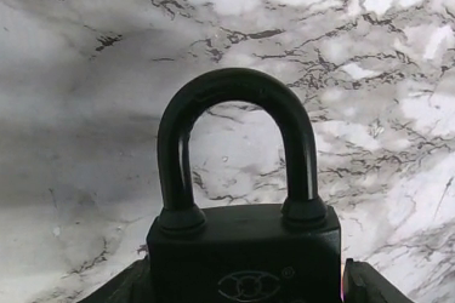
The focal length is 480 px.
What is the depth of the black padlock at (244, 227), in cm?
12.7
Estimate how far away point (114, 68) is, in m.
0.14
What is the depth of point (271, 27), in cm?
15.8
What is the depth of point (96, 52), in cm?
13.2
